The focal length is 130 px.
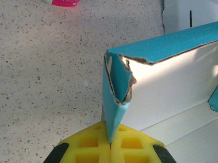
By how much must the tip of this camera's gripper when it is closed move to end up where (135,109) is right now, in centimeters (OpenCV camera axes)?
(2.6, -0.5, 4.2)

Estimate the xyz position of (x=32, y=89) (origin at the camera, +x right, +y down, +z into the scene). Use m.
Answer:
(-0.098, 0.011, 0.168)

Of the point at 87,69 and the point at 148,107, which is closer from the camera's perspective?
the point at 148,107

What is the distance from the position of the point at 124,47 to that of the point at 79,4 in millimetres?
199

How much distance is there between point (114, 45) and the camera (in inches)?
9.04

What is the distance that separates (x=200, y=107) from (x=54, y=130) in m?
0.211

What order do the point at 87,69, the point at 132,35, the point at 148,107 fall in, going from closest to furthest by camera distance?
the point at 148,107, the point at 87,69, the point at 132,35

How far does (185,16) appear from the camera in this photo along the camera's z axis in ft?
0.922

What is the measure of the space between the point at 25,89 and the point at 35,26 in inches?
3.57

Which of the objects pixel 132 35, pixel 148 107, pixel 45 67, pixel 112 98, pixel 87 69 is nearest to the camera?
pixel 112 98

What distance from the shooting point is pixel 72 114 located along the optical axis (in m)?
0.180

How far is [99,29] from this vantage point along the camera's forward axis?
8.86 inches

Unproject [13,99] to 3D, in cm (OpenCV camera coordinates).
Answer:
(-11.5, 2.2, 15.9)

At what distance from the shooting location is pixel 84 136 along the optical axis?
0.232ft

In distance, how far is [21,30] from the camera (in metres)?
0.178

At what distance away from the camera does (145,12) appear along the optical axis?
0.276m

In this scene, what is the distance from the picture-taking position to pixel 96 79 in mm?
204

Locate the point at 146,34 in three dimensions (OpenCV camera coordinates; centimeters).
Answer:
(7.5, -9.4, 26.4)

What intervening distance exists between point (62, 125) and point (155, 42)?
156mm

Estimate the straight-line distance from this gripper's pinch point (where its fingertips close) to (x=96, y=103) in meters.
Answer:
0.105

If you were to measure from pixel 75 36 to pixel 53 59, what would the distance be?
5.2 centimetres

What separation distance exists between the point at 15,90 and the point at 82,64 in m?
0.093

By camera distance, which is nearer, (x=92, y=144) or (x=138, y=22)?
(x=92, y=144)

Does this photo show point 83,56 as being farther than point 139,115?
Yes

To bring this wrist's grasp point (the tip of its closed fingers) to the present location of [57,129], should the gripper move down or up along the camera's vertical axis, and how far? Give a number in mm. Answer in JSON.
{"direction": "down", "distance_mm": 28}

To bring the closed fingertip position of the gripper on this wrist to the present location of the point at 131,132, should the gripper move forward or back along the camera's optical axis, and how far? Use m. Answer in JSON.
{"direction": "back", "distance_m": 0.020}

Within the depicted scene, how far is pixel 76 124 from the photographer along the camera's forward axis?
18.0 cm
